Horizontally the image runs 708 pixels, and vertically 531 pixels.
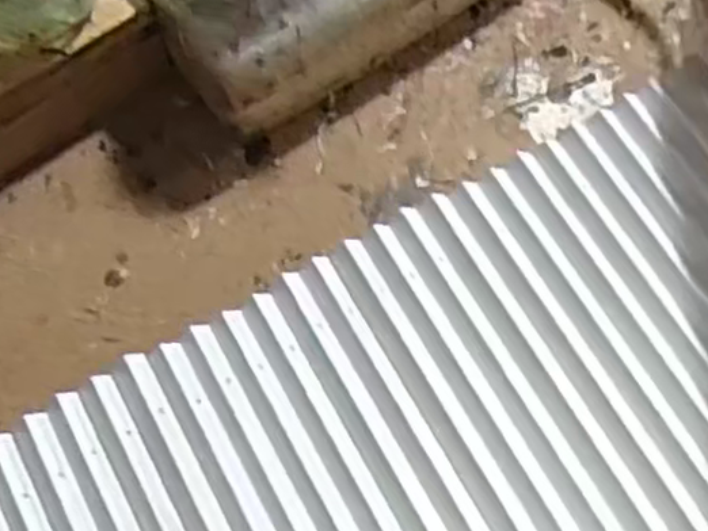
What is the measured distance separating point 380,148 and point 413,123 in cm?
2.7

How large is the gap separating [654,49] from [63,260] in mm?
390

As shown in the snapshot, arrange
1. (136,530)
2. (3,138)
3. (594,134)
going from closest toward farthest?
1. (136,530)
2. (594,134)
3. (3,138)

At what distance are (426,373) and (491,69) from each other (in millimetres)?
249

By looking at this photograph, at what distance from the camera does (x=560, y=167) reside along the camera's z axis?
51.6 centimetres

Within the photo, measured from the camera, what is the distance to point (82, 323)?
581 mm

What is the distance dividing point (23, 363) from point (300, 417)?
191mm

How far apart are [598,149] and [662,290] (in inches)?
3.23

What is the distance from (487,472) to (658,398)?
0.088 m

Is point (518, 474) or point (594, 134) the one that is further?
point (594, 134)

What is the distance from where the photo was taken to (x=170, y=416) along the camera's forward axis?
0.471 m

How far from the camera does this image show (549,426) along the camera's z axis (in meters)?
0.465

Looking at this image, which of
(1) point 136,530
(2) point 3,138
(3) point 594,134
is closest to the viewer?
(1) point 136,530

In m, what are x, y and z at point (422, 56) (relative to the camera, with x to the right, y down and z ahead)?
(0.044, -0.134, 0.652)

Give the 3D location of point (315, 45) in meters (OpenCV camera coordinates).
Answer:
(-0.021, -0.123, 0.572)

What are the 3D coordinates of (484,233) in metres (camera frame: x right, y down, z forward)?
(0.065, -0.016, 0.502)

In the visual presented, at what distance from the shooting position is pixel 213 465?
0.461m

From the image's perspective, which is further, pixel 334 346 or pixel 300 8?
pixel 300 8

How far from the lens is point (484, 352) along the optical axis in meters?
0.480

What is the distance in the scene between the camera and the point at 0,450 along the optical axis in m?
0.460

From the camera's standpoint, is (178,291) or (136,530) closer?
(136,530)

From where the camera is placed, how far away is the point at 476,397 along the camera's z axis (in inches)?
18.55

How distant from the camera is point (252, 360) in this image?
0.482 meters
